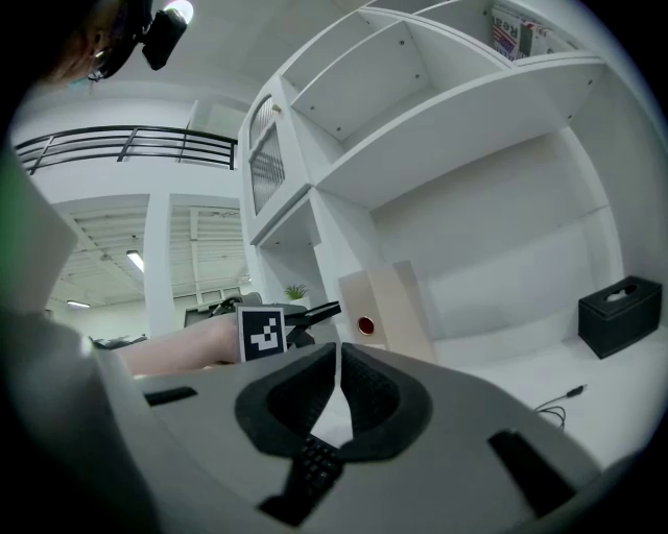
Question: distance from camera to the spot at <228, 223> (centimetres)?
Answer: 228.1 cm, roughly.

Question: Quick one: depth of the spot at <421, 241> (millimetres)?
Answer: I'd say 433 mm.

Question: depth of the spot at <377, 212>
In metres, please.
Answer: That's 0.506 m.

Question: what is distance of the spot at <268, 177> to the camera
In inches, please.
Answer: Somewhere near 15.1 in.

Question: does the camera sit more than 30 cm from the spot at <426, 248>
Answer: yes

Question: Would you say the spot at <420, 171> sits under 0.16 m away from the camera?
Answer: no

